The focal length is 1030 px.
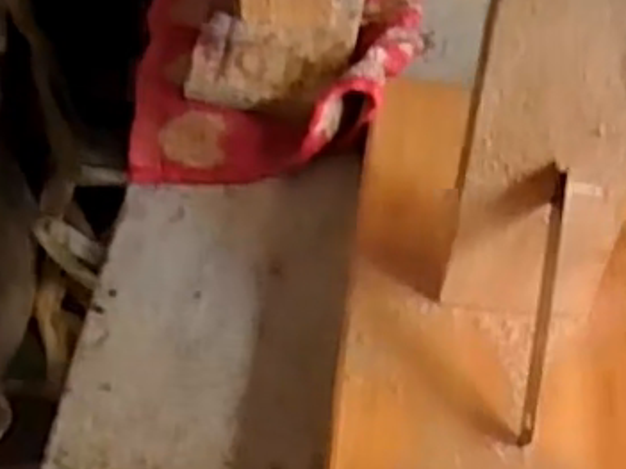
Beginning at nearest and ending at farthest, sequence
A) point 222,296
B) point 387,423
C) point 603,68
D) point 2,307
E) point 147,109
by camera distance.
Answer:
point 603,68 → point 387,423 → point 222,296 → point 147,109 → point 2,307

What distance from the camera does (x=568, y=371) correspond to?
0.378m

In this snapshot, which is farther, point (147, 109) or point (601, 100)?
point (147, 109)

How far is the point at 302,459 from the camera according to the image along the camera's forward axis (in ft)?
1.261

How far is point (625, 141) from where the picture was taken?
0.317 m

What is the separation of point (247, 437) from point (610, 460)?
5.32 inches

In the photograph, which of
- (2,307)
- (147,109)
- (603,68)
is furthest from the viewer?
(2,307)

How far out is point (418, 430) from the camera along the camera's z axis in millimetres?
364

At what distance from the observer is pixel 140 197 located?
468 millimetres

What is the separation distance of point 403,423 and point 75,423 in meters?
0.125

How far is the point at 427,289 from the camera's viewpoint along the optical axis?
40.3cm

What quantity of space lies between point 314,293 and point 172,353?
0.063 m

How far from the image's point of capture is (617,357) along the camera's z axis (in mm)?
384

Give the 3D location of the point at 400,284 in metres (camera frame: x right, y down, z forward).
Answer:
(0.035, 0.020, 0.406)

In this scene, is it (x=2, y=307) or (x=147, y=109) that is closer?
(x=147, y=109)

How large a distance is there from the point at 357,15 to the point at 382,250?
160mm

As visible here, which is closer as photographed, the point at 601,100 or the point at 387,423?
the point at 601,100

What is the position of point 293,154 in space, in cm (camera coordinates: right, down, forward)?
(-0.9, -3.7, 48.2)

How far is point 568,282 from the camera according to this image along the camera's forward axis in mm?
371

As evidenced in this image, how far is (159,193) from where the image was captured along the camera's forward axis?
0.470 metres

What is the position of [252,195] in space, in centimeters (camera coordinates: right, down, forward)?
(-2.7, -1.8, 47.2)

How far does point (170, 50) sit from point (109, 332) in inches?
6.78

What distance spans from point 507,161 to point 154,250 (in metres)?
0.178
